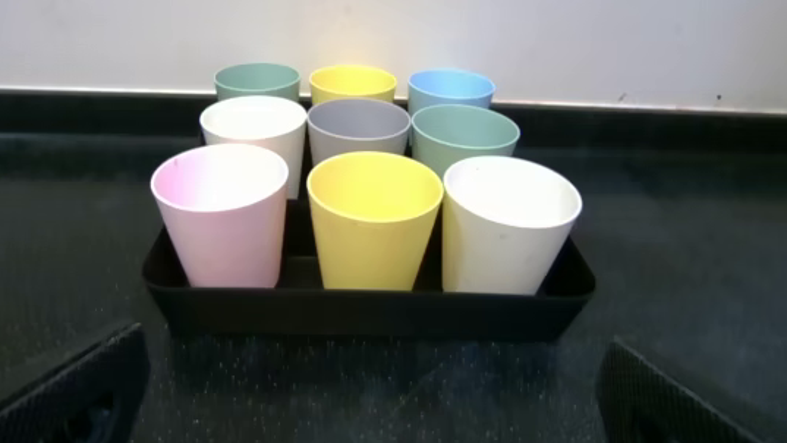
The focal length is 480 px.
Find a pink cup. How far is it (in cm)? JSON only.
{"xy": [226, 214], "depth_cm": 24.5}
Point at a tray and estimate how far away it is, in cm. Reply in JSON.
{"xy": [359, 308], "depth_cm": 26.5}
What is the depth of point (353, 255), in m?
0.254
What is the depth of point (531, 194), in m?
0.281
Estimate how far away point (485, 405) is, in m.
0.247
